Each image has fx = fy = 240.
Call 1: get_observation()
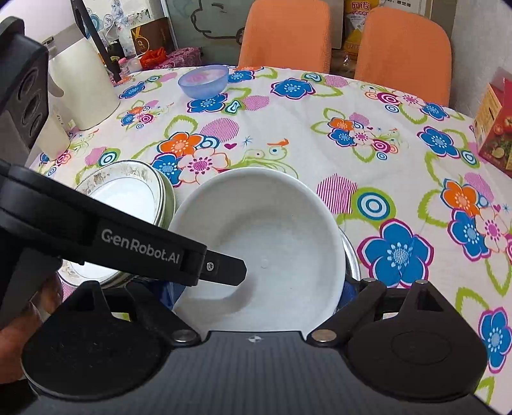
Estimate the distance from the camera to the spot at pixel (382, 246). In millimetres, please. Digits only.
222

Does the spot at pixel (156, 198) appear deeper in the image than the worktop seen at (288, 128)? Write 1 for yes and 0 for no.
0

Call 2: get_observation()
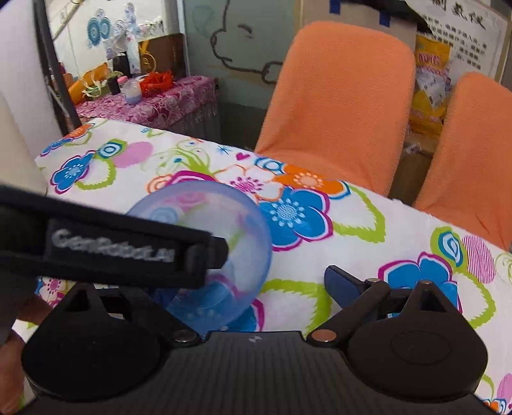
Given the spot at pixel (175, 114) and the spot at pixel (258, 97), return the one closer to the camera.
spot at pixel (175, 114)

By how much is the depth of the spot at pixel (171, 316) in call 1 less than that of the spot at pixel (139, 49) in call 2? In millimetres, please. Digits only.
1007

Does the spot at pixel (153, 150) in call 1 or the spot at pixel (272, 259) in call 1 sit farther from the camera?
spot at pixel (153, 150) in call 1

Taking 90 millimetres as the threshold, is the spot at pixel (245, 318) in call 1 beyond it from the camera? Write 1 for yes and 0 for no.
1

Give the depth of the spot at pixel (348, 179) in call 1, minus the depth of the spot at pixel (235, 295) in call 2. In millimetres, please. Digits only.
123

